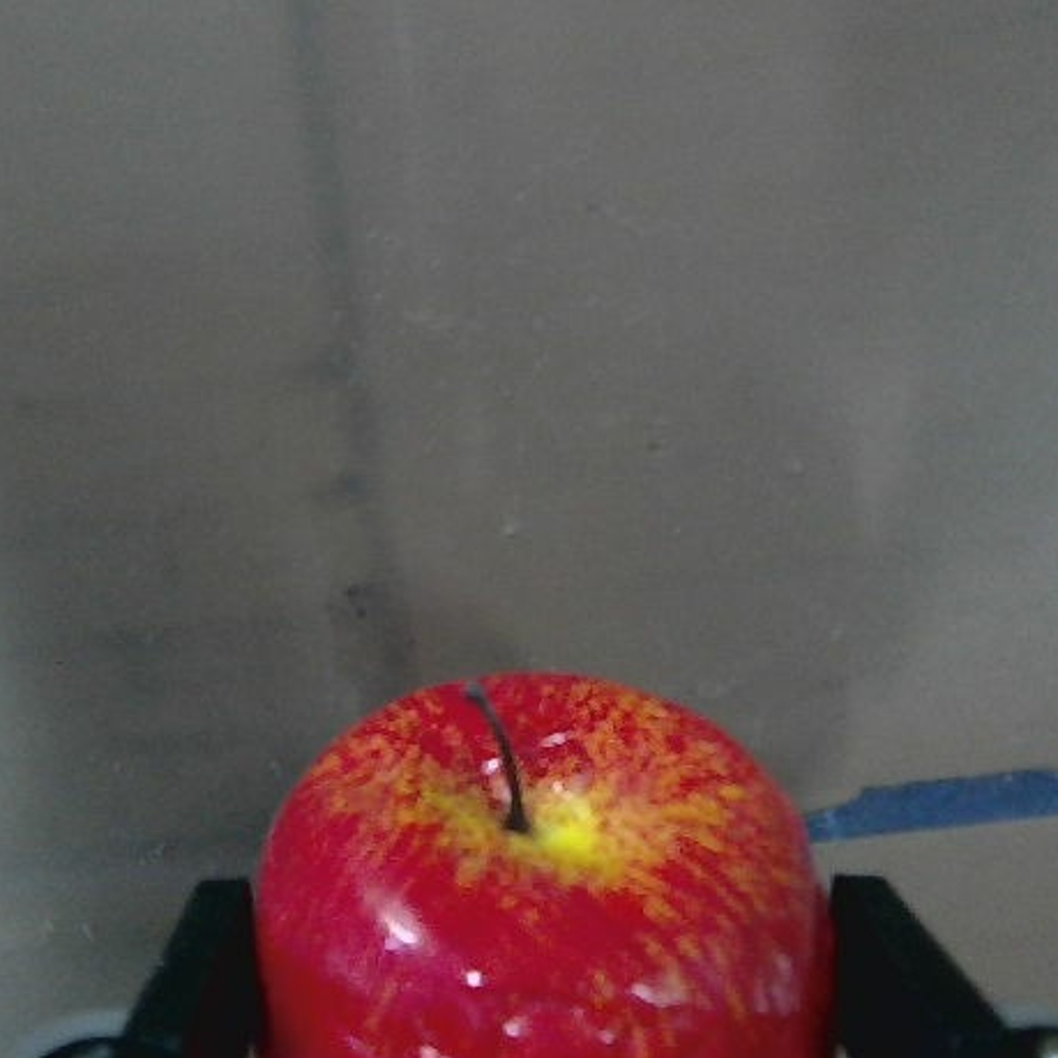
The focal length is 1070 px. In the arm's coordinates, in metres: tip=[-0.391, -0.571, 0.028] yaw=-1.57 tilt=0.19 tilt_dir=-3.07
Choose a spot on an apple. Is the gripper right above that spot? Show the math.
Apple: at (533, 870)
Where the gripper would land: (532, 794)
Gap right in the picture ~ -0.005 m
Gap up in the picture ~ 0.026 m (as if seen from straight overhead; perspective puts the point's pixel below the landing spot)
Picture right, in the arm's axes = (cos(yaw), sin(yaw)) = (cos(-1.57), sin(-1.57)) = (0.001, -1.000)
Picture up, in the arm's axes = (-sin(yaw), cos(yaw)) = (1.000, 0.001)
Move = gap right * picture right + gap up * picture up = -0.005 * (0.001, -1.000) + 0.026 * (1.000, 0.001) = (0.026, 0.005) m
Target = tip + move = (-0.391, -0.571) + (0.026, 0.005) = (-0.365, -0.566) m
Length of the move = sqrt(0.026**2 + 0.005**2) = 0.026 m
Lined up (within 0.02 m)? 0.026 >= 0.02, so no
